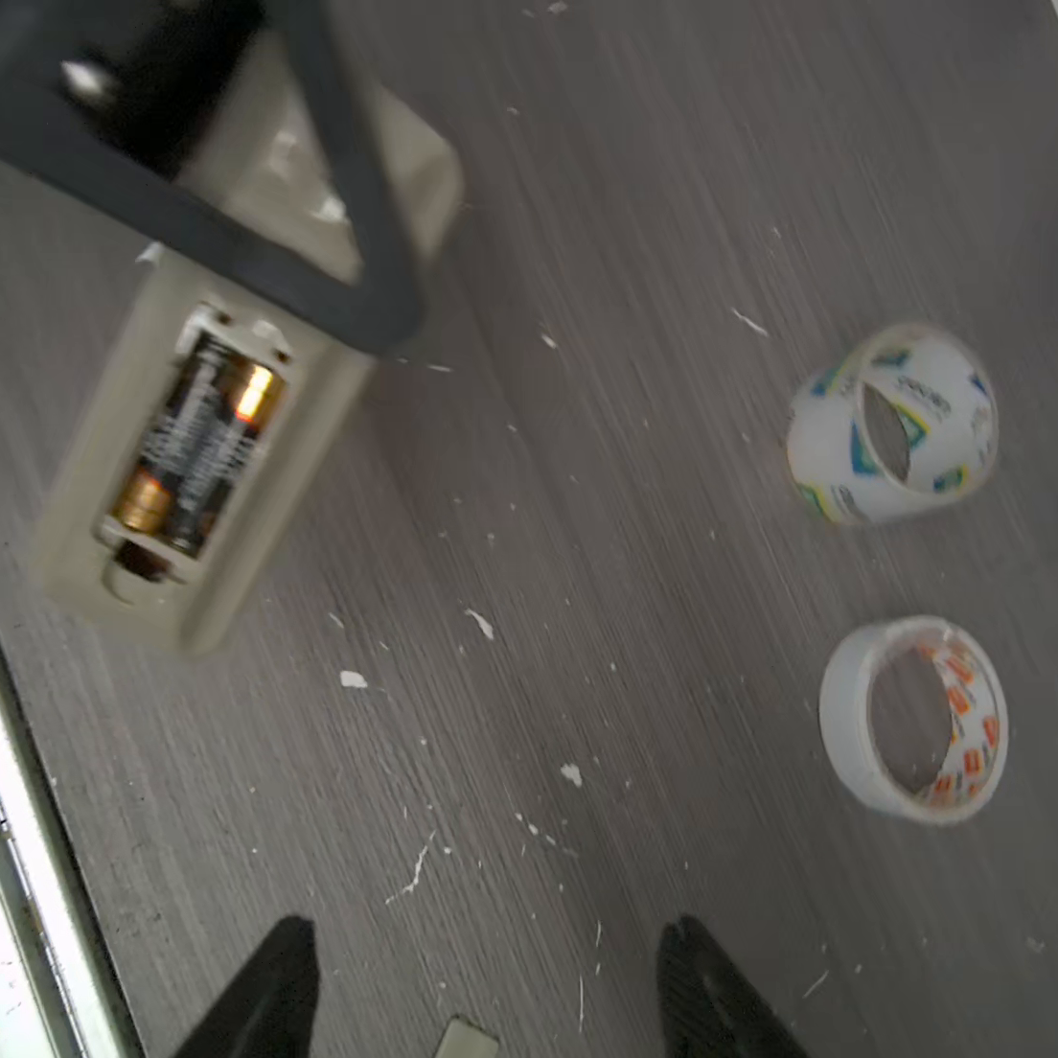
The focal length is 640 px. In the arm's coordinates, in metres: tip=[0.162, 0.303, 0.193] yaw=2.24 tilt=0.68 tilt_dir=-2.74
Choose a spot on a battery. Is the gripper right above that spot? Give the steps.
Battery: pixel (211, 481)
Going straight down, the gripper lands at: (393, 795)
Error right in the image ~ -0.054 m
Error up in the image ~ 0.081 m
Image right, in the arm's axes = (cos(yaw), sin(yaw)) = (cos(2.24), sin(2.24)) = (-0.620, 0.784)
Image up, in the arm's axes = (-sin(yaw), cos(yaw)) = (-0.784, -0.620)
Move = error right * image right + error up * image up = -0.054 * (-0.620, 0.784) + 0.081 * (-0.784, -0.620) = (-0.030, -0.093) m
Target = tip + move = (0.162, 0.303) + (-0.030, -0.093) = (0.132, 0.210) m
Length of the move = sqrt((-0.030)**2 + (-0.093)**2) = 0.098 m
Lined up (within 0.02 m)? 0.098 >= 0.02, so no
